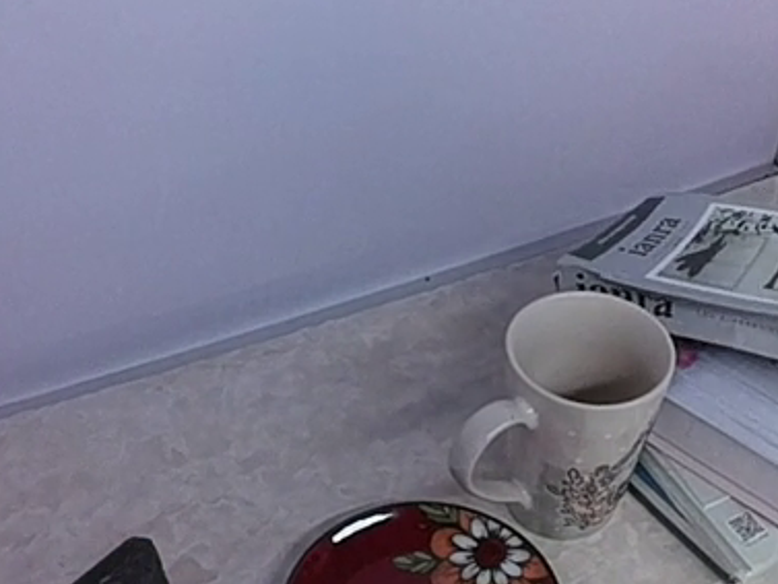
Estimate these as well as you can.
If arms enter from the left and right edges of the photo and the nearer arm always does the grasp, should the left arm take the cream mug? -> no
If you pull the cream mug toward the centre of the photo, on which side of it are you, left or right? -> left
